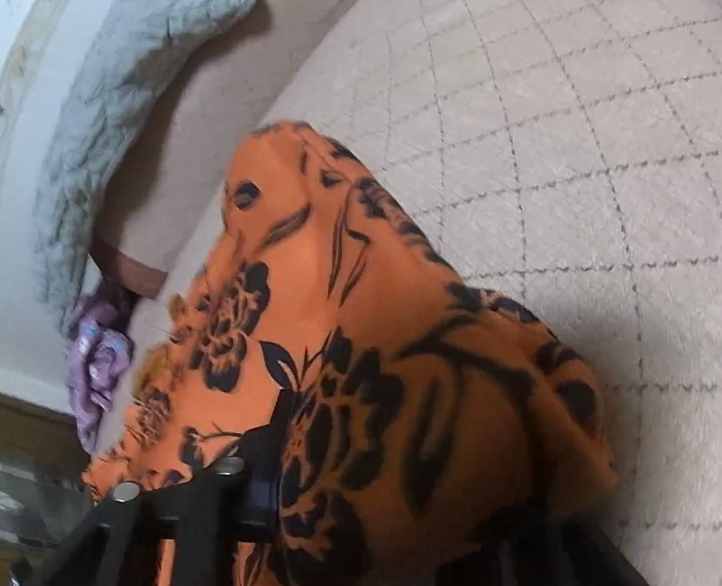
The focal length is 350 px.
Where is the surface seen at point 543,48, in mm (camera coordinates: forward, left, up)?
(115, -86, 111)

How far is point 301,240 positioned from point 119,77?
16.18 inches

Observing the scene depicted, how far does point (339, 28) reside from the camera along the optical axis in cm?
34.5

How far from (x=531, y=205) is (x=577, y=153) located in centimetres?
2.7

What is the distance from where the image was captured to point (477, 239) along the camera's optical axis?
119 millimetres

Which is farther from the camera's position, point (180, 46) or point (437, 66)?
point (180, 46)

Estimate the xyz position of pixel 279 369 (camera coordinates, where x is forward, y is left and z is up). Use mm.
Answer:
(130, 31, -29)

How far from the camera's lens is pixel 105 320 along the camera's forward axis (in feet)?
1.674

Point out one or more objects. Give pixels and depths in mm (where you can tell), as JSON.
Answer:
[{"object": "grey quilted pillow", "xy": [126, 120], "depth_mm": 343}, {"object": "pale quilted bedspread", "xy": [583, 103], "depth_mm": 98}, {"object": "orange floral garment", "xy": [354, 360]}, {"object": "crumpled purple floral cloth", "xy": [94, 366], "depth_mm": 486}]

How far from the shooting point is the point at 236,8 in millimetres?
314

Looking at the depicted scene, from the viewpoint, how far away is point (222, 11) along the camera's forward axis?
0.307m

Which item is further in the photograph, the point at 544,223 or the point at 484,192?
the point at 484,192

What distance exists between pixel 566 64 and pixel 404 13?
7.39 inches

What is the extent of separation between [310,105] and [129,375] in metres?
0.508

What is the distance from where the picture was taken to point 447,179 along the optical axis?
13.8 centimetres

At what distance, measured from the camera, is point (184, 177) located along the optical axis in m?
0.450

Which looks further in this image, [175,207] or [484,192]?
[175,207]

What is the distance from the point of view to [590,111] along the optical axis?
95 millimetres
